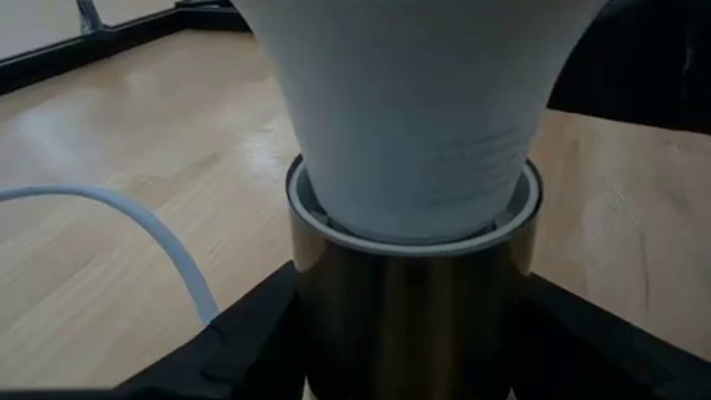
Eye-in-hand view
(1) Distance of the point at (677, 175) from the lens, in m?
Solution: About 0.212 m.
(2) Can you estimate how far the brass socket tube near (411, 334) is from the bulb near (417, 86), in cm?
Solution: About 3.5 cm.
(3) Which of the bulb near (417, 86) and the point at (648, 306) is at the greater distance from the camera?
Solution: The point at (648, 306).
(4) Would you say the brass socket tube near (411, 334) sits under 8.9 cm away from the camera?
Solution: Yes.
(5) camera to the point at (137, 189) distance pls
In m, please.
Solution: About 0.219 m.
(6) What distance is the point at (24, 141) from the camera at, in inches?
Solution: About 10.5 in.
